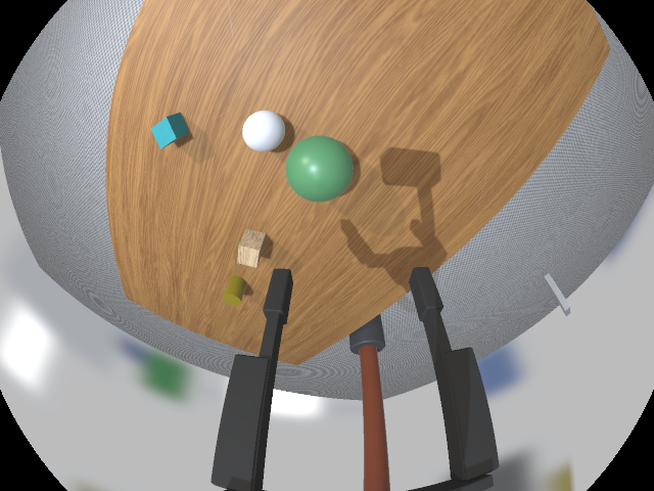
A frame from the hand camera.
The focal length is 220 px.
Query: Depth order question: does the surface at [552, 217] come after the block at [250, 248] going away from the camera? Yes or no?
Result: yes
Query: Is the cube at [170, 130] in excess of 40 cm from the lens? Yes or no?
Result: no
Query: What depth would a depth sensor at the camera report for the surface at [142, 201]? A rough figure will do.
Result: 26 cm
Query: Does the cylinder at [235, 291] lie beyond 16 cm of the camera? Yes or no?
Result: yes
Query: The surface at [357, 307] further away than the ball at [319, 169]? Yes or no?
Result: yes
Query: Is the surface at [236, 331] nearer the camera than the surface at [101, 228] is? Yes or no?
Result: yes
